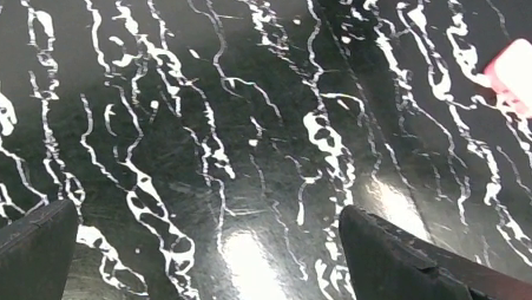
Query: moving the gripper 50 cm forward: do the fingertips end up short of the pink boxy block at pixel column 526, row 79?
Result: No
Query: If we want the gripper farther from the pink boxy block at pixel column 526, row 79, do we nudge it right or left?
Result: Left
